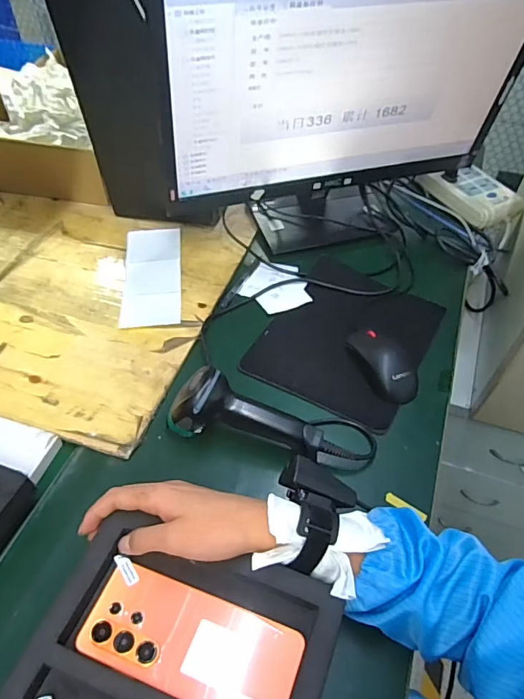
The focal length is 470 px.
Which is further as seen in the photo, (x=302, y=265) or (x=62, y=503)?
(x=302, y=265)

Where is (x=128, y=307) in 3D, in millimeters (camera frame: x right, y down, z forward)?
(-184, -51, 661)

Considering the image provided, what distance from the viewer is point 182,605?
357 millimetres

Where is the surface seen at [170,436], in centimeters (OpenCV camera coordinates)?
(-10.6, 10.5, 53.3)

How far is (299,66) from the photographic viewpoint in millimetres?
615

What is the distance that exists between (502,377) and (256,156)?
0.457m

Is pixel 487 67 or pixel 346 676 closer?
pixel 346 676

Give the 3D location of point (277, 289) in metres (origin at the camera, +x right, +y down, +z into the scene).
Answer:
(0.022, -0.078, 0.703)

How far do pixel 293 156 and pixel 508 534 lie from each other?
3.411 ft

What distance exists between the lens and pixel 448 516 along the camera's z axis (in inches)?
40.75

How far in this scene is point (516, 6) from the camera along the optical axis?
2.170 ft

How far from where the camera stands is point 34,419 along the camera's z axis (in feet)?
1.729

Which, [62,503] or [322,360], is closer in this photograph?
[62,503]

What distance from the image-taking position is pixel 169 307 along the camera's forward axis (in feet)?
2.167

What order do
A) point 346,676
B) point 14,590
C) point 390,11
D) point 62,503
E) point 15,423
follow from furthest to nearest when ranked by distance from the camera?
point 390,11, point 15,423, point 62,503, point 14,590, point 346,676

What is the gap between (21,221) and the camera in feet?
2.626

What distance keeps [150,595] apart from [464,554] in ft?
0.881

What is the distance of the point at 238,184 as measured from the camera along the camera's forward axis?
71.5 cm

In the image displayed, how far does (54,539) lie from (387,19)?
0.683m

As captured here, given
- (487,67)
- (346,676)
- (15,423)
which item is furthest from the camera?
(487,67)

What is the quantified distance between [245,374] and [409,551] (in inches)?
11.68

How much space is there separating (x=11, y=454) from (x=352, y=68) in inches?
23.83

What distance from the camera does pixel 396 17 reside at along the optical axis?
61.5cm
